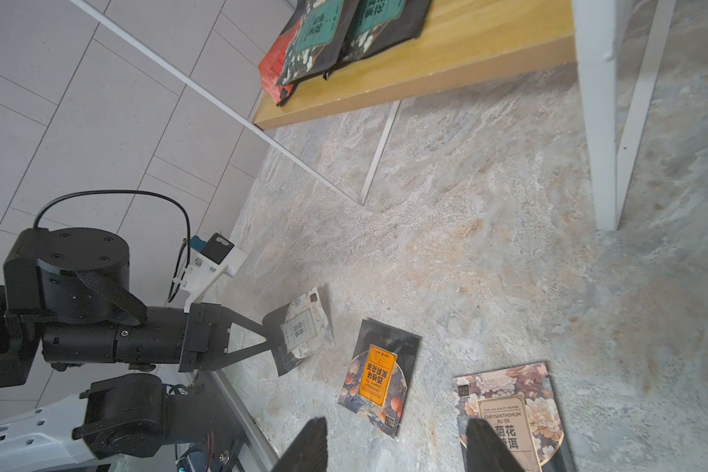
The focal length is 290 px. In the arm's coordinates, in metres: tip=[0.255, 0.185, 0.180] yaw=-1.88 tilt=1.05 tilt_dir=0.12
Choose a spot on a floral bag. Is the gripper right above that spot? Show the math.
Floral bag: pixel (511, 422)
Where the gripper would land: (529, 421)
Gap right in the picture: about -0.012 m
Gap up in the picture: about -0.001 m
Picture right, in the arm's axes = (cos(yaw), sin(yaw)) = (cos(-1.88), sin(-1.88)) = (-0.304, -0.953)
Picture up, in the arm's axes = (-sin(yaw), cos(yaw)) = (0.953, -0.304)
Move = gap right * picture right + gap up * picture up = -0.012 * (-0.304, -0.953) + (-0.001) * (0.953, -0.304) = (0.003, 0.012) m
Target = tip + move = (0.255, 0.185) + (0.003, 0.012) = (0.258, 0.197) m
Length of the move = sqrt(0.003^2 + 0.012^2) = 0.012 m
Lined up (within 0.02 m)? 0.012 < 0.02, so yes
